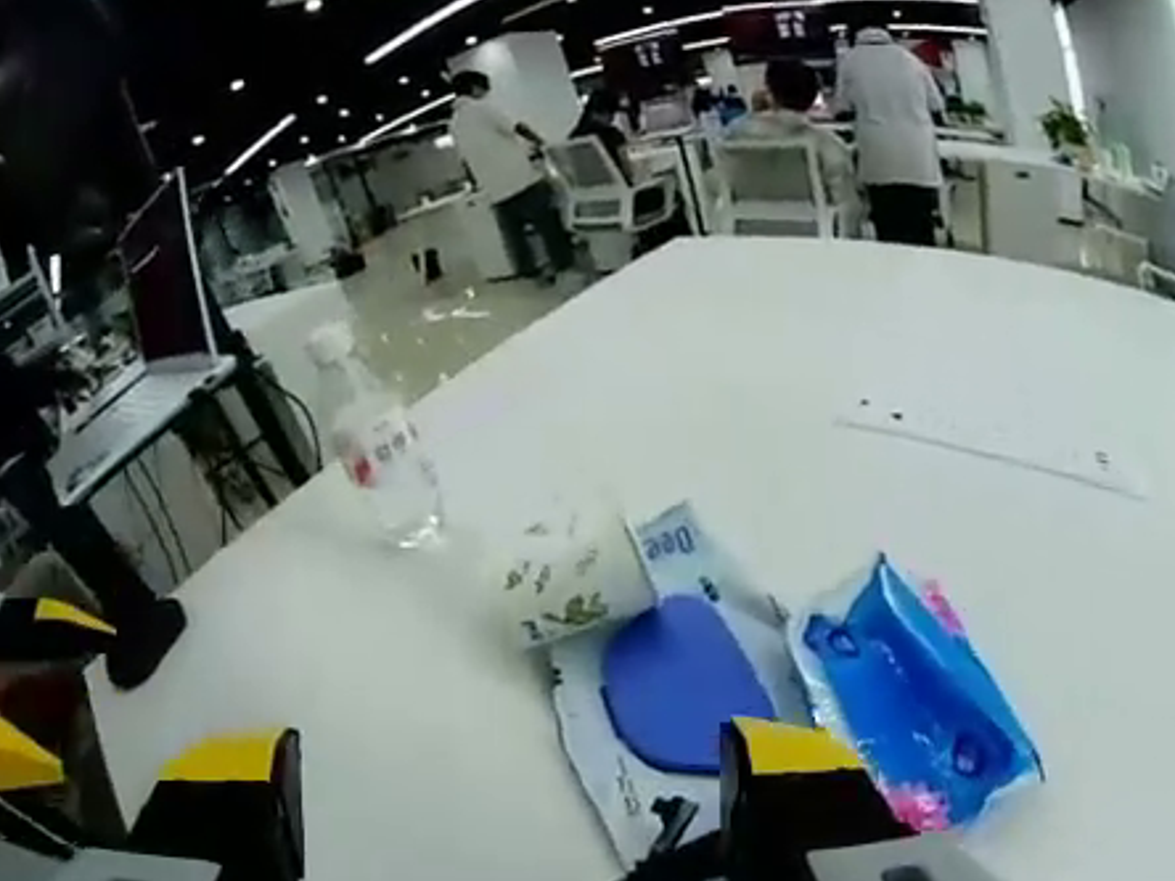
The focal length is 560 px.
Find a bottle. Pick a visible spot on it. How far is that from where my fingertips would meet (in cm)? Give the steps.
Where the fingertips would meet: at (553, 724), depth ≈ 12.8 cm
Bottle: at (371, 432), depth ≈ 37.5 cm
Ahead = object depth - fingertip depth = 37.5 - 12.8 = 24.7 cm
Right of the fingertips ≈ -10.3 cm
Down from the fingertips ≈ -9.9 cm
Total distance = √(ahead² + right² + down²) = √(24.7² + (-10.3)² + (-9.9)²) = 28.5 cm
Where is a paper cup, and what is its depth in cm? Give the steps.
Position in the image: (570, 578)
Edges: (498, 601), (637, 549)
Span in pixels = √((637 - 498)² + (601 - 549)²) = 148 px
Real span ≈ 7.2 cm
Distance = focal length · real span / span in pixels = 560 · 7.2 / 148 = 27.2 cm
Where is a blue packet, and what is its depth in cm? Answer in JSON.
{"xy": [895, 675], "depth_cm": 19.5}
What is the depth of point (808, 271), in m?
0.690
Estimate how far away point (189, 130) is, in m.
4.034
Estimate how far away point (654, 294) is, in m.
0.755
